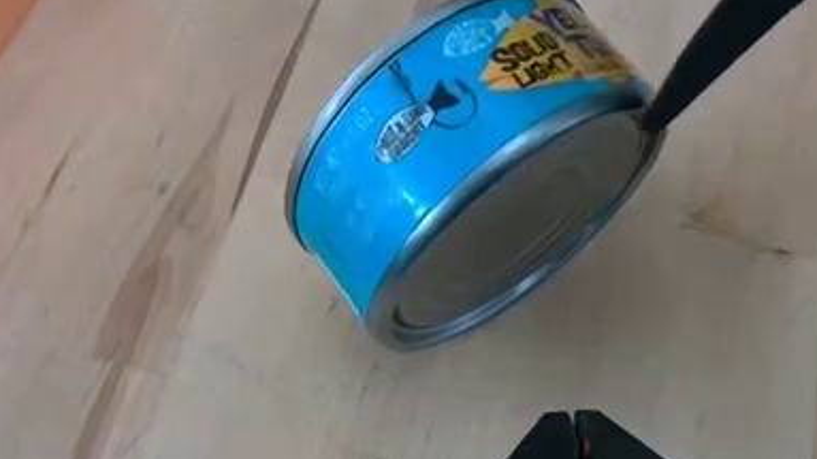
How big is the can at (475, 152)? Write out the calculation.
Physical size ≈ 7.0 cm
Endpoints: (329, 270), (610, 45)
Apparent size = sqrt((610 - 329)^2 + (270 - 45)^2) = 360 px
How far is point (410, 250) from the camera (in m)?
0.12
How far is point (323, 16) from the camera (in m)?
0.23
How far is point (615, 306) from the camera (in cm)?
19.9
